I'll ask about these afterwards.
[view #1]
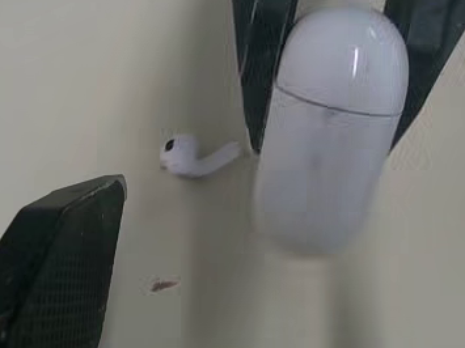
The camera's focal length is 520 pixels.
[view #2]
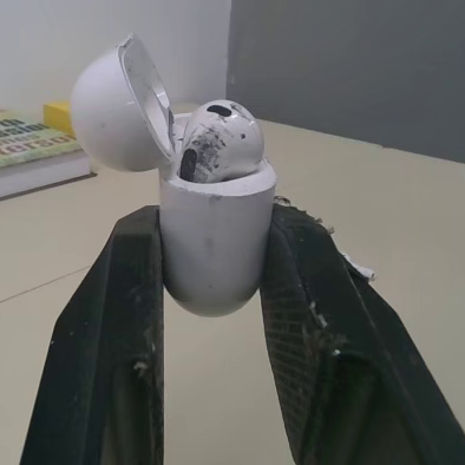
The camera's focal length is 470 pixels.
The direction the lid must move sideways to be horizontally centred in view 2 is right.
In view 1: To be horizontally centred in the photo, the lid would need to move left.
